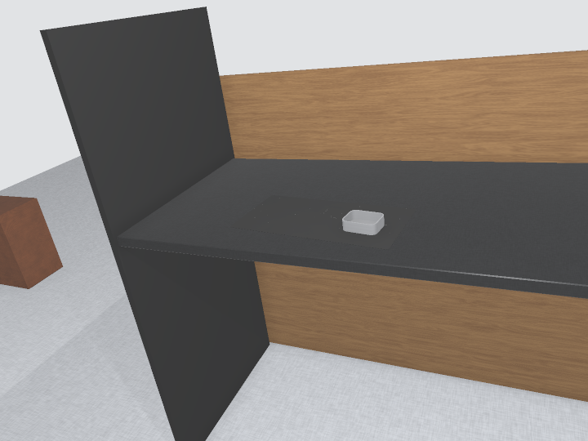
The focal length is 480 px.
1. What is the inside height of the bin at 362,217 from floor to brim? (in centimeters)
2.4
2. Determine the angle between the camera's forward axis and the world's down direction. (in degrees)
65
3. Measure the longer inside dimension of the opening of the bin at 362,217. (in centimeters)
8.4
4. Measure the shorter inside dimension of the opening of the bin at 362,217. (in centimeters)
6.3
